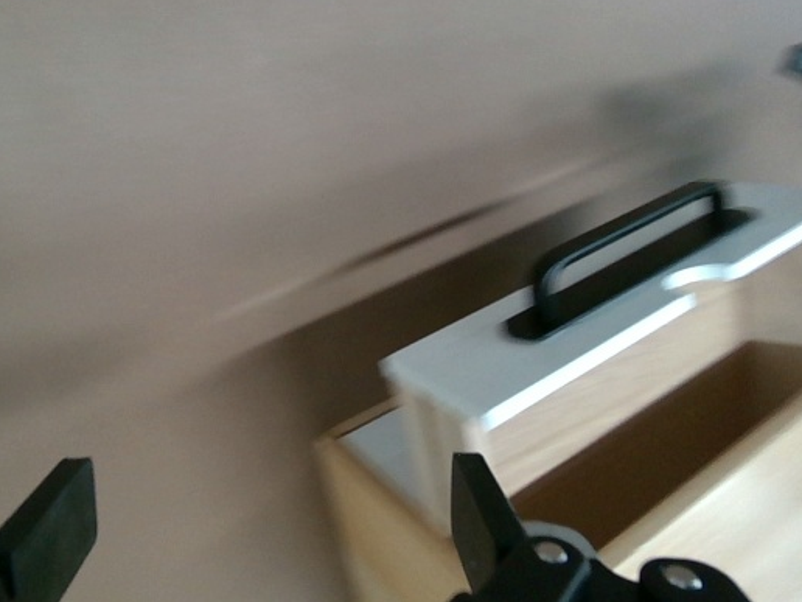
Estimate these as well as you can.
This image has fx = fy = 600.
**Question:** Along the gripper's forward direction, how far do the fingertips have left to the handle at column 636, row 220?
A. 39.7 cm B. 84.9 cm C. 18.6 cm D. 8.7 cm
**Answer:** C

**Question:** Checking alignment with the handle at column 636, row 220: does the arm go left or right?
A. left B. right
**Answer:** B

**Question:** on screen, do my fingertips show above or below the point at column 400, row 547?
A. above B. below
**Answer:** A

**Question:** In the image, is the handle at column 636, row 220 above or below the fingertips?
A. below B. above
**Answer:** B

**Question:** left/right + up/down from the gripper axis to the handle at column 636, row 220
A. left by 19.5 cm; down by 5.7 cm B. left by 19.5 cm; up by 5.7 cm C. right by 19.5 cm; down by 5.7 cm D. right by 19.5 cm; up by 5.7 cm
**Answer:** D

